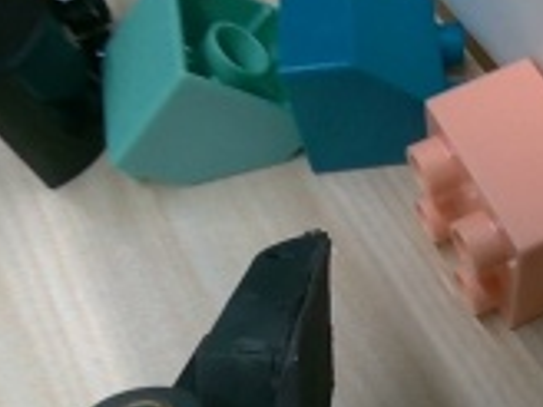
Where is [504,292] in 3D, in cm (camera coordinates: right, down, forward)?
(3.8, 1.5, 11.4)

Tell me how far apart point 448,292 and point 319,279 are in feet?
0.169

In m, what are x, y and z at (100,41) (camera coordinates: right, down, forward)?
(-0.034, -0.034, 0.161)

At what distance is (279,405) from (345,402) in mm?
59

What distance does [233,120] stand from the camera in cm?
14.6

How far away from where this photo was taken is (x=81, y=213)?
0.160 metres

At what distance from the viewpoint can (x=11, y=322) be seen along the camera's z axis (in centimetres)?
15.0

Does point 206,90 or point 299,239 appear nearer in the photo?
point 299,239

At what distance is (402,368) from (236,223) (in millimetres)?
46

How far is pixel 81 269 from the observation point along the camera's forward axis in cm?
15.3

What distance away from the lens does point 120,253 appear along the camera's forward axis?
15.3 cm

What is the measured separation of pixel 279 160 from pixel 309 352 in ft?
0.261

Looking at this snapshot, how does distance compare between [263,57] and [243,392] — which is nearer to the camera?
[243,392]

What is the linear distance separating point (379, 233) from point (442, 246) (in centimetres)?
1.3

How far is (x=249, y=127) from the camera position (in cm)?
14.8

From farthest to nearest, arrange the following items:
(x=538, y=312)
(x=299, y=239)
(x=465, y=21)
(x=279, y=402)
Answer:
1. (x=465, y=21)
2. (x=538, y=312)
3. (x=299, y=239)
4. (x=279, y=402)

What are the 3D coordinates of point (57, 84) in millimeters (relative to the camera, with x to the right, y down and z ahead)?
(-40, -23, 152)

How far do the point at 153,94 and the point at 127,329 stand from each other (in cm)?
4.5

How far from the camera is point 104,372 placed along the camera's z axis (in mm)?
140

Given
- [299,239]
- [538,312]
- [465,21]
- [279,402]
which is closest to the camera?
[279,402]

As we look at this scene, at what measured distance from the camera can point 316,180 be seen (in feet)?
0.496

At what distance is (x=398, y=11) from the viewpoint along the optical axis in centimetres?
14.0

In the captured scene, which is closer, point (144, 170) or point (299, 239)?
point (299, 239)
